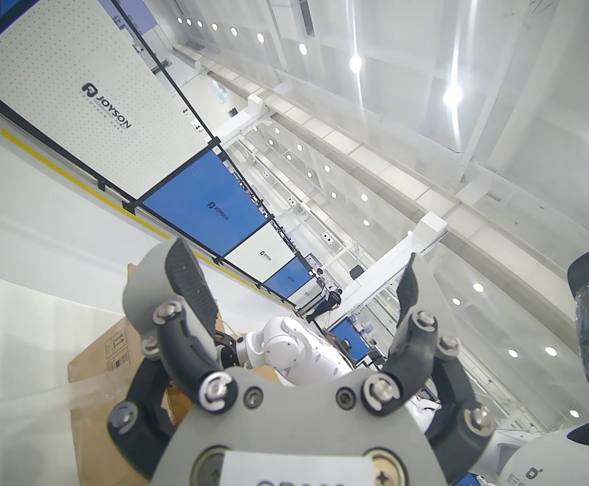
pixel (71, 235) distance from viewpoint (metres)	1.3
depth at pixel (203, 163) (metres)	2.4
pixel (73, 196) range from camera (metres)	1.6
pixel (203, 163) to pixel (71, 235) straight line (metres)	1.4
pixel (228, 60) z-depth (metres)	12.5
